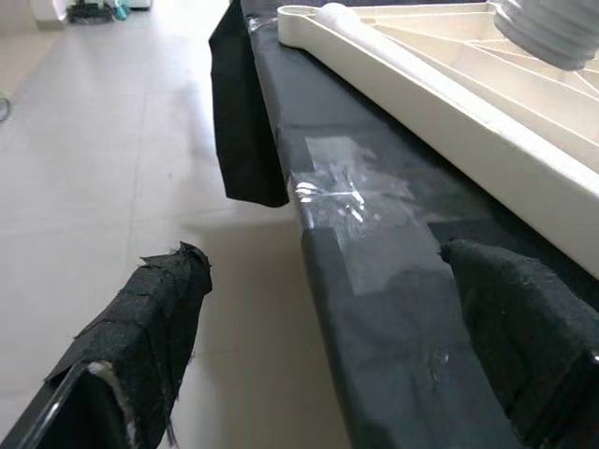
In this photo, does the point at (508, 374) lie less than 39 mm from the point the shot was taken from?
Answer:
no
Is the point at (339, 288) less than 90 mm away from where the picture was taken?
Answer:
no
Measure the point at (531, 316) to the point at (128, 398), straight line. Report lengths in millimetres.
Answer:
73 mm
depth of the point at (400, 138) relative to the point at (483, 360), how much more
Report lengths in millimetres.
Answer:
181 mm
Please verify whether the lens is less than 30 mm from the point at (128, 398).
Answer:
no
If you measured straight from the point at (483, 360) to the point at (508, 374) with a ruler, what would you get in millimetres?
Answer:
9 mm
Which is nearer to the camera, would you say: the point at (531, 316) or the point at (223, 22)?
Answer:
the point at (531, 316)
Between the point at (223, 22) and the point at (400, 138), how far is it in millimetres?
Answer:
594 mm
